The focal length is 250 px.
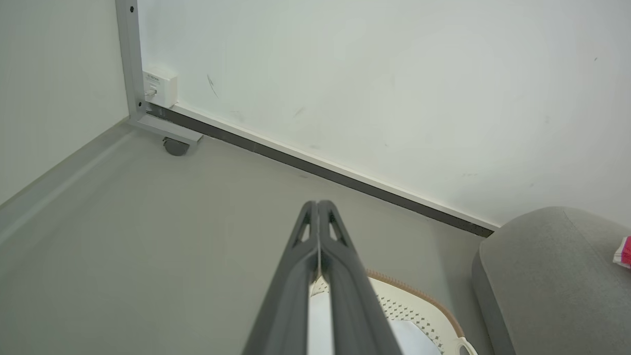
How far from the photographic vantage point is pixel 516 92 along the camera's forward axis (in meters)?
0.616

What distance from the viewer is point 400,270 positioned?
667mm

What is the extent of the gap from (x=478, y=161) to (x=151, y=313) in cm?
88.1

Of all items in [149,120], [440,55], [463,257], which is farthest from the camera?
[463,257]

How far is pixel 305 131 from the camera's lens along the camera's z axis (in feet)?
2.509

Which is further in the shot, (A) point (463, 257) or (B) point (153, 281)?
(A) point (463, 257)

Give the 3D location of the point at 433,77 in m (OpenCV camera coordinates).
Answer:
(0.293, -0.247, 0.628)

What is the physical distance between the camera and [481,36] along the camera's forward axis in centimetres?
56.4

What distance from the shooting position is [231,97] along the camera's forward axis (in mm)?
735

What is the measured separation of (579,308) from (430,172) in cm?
46.4

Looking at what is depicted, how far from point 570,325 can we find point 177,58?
104.9 centimetres

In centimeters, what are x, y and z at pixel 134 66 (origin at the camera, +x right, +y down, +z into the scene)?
(-42.2, -25.9, 57.8)

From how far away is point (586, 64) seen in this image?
0.556 metres

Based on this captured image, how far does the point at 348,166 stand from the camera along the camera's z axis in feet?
2.680

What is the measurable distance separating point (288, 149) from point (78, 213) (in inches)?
21.06

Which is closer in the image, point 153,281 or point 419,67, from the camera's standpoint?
point 153,281

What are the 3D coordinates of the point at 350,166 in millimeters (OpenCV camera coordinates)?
(114, -35, 816)

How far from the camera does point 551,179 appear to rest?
0.736 meters

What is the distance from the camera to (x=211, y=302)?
1.504ft

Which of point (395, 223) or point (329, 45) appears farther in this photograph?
point (395, 223)

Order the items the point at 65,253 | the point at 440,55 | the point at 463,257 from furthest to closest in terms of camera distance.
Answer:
the point at 463,257 → the point at 440,55 → the point at 65,253

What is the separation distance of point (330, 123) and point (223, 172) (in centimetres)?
33.9

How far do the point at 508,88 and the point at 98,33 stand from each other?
0.908 meters
